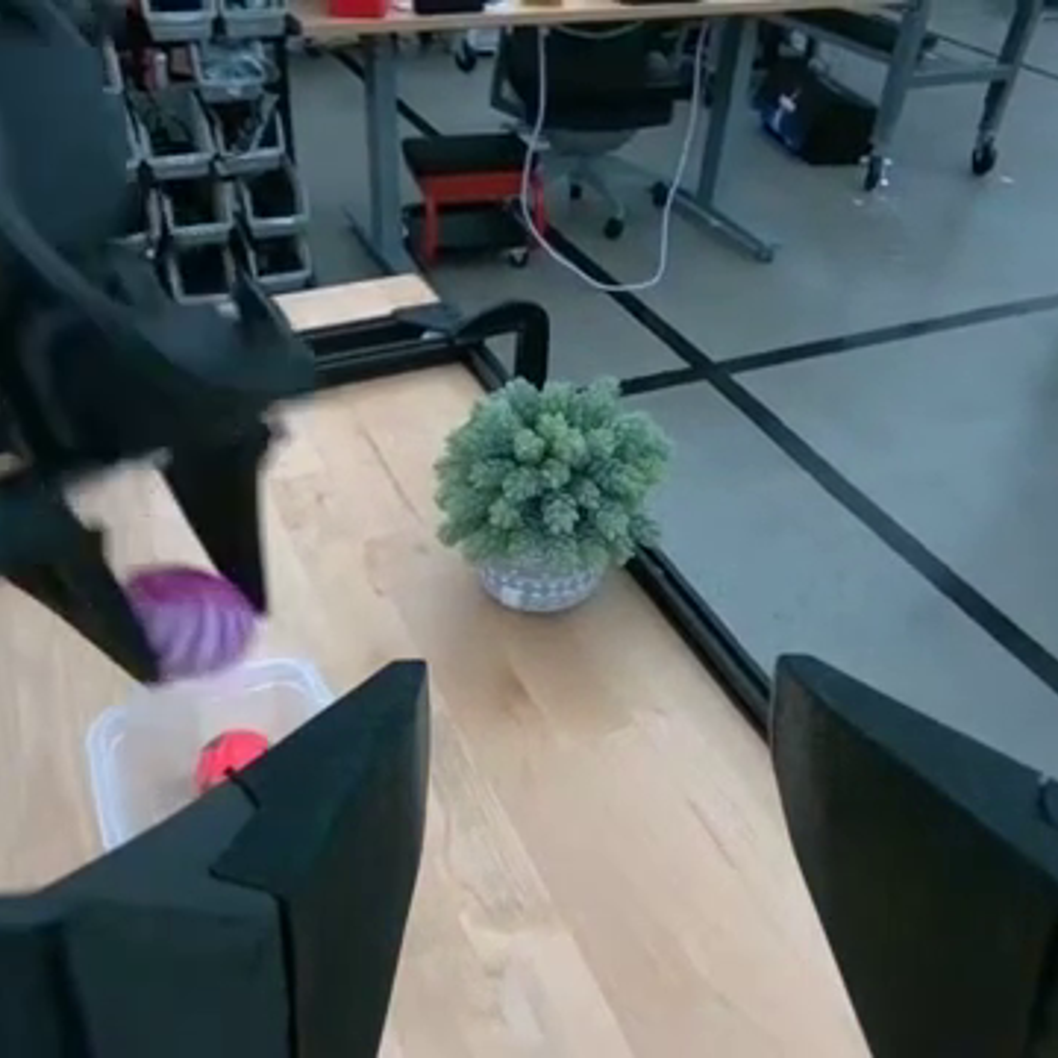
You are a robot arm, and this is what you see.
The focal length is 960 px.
Find the true width of the magenta ball. No need to be exact. -> ~40 millimeters
Looking at this photo, what's the depth of the magenta ball? No need to be exact. -> ~367 millimeters
